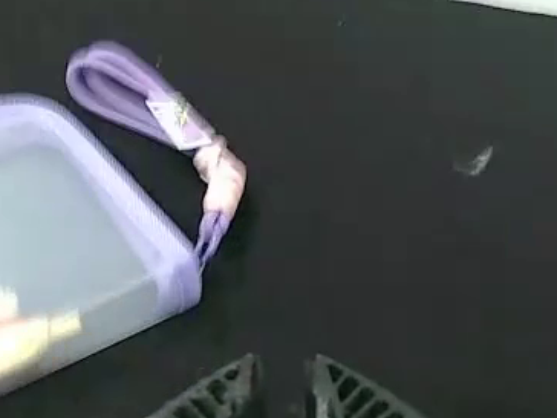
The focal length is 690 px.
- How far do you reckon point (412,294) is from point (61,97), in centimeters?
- ~19.6 cm
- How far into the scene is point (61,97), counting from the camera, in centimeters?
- ~35.6 cm
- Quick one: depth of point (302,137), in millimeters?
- ~360 mm
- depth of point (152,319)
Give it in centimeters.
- ~28.4 cm
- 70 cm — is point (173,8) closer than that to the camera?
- Yes
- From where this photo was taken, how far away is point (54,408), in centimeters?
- ~26.4 cm
